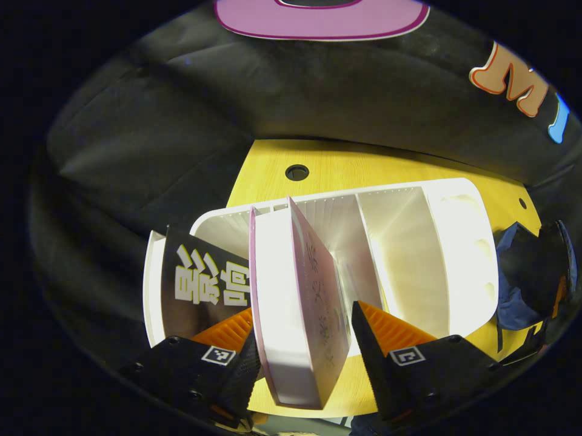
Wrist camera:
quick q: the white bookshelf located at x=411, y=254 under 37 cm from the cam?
yes
